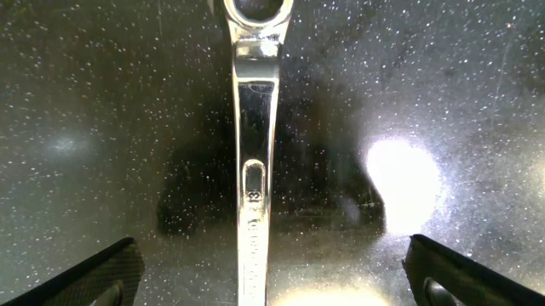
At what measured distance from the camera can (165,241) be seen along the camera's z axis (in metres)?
0.110

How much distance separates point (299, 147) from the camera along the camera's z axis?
10.3 cm

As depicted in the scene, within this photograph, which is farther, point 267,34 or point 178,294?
point 178,294

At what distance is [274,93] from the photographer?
0.321 feet

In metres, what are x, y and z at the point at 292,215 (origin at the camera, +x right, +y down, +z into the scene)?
(0.010, 0.024, 0.108)

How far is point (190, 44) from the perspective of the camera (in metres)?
0.095

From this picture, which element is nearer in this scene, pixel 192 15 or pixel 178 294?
pixel 192 15

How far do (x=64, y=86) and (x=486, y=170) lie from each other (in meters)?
0.160

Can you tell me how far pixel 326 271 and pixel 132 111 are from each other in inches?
3.87

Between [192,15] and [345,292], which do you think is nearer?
[192,15]

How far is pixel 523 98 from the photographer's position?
0.099m

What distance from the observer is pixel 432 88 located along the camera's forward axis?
3.95 inches

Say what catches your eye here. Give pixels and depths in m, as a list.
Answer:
- bench (85, 127): 0.101 m
- wrench (254, 145): 0.101 m

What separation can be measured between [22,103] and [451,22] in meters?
0.156

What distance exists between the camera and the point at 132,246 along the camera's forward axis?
0.312ft

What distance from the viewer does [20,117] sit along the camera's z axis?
0.100 m

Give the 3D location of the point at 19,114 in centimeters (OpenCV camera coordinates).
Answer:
(-9.1, -1.4, 10.0)

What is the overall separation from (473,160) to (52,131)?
0.158 meters
